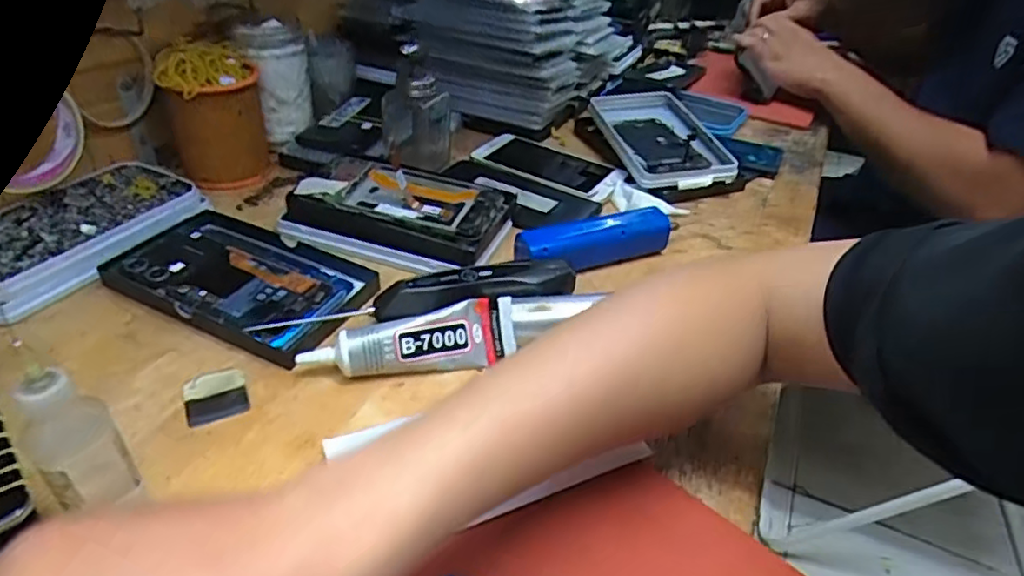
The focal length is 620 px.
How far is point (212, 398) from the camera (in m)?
0.38
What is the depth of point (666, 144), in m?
0.65
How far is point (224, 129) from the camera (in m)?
0.54
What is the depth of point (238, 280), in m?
0.45
